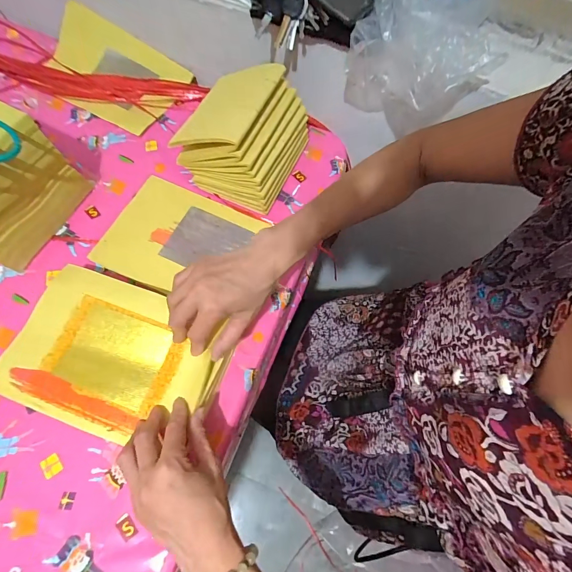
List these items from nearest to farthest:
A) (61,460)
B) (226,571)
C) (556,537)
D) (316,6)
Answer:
1. (556,537)
2. (226,571)
3. (61,460)
4. (316,6)

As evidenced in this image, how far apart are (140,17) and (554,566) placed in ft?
2.68

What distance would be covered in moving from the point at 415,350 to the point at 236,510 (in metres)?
0.95

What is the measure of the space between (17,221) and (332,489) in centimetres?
56.5

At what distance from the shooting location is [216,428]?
0.39 metres

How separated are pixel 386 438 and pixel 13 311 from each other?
503 millimetres

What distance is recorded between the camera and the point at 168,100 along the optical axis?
565 mm

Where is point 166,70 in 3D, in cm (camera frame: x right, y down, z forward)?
(-21.8, -39.1, 60.5)

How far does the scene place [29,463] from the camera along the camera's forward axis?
1.191 ft

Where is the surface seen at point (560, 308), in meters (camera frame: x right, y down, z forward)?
(0.162, 0.013, 0.197)

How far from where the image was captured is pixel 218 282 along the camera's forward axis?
327mm

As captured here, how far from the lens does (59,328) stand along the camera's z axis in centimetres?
38.8

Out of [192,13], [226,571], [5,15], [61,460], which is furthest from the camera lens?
[5,15]

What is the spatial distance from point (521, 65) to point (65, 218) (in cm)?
67.2

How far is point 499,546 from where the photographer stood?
237mm

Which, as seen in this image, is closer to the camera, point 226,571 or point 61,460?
point 226,571

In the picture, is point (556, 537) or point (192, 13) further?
point (192, 13)

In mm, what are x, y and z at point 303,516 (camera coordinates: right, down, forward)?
(51, 682, 984)

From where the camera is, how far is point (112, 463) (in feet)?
1.21

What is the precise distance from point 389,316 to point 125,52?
0.64 metres

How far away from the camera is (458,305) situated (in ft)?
0.92

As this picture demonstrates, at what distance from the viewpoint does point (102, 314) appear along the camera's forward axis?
393mm

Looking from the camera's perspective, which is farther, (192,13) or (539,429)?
(192,13)
